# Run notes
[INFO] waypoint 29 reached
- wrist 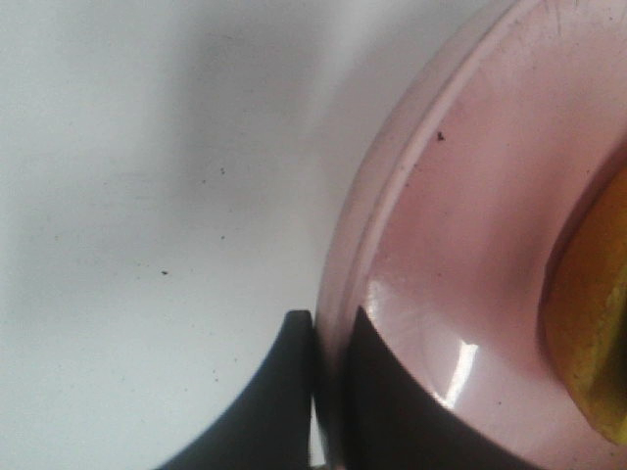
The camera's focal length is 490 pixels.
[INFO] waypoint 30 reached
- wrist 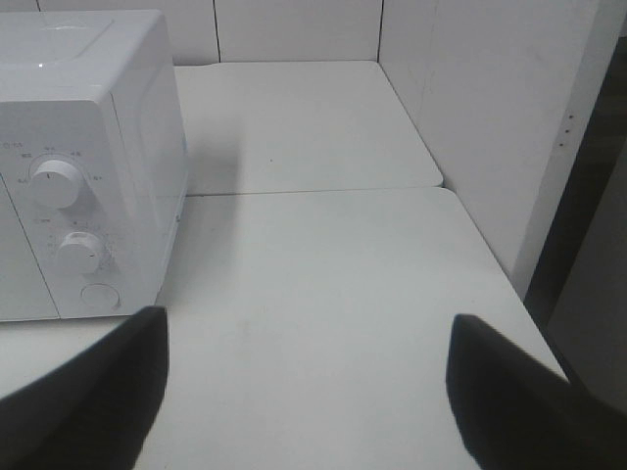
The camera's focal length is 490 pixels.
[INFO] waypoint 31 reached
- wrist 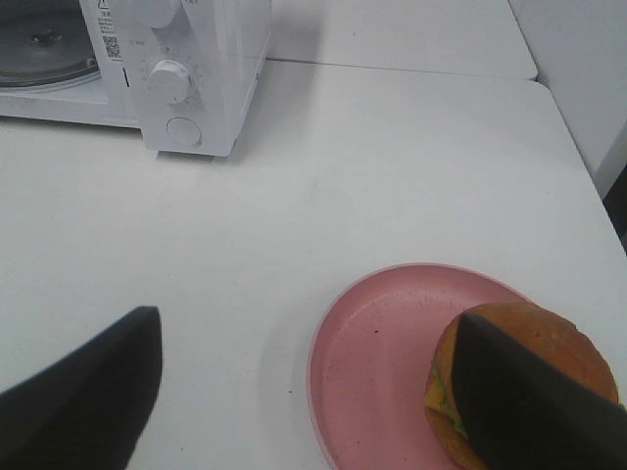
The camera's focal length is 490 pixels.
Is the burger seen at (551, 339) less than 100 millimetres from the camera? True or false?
false
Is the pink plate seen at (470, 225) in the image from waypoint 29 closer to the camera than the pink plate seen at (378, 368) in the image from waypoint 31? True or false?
true
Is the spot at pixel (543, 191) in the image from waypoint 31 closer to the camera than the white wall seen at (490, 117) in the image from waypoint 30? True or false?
true
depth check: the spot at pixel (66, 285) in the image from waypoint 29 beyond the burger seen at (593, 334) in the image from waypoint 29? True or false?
true
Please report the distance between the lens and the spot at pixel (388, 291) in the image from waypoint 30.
557 millimetres
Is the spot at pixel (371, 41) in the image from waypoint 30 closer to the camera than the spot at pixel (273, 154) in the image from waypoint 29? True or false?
false
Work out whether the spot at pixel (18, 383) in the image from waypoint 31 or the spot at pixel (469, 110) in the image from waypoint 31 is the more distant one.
the spot at pixel (469, 110) in the image from waypoint 31
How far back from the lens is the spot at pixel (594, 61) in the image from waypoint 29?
131 millimetres
